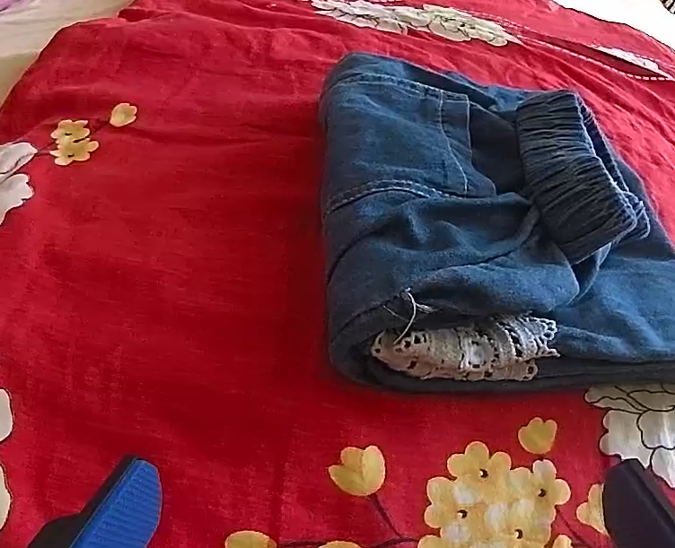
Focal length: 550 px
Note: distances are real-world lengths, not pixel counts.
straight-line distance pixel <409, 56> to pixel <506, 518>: 33.6 cm.
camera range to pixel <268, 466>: 17.1 cm.
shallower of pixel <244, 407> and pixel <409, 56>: Pixel <244, 407>.
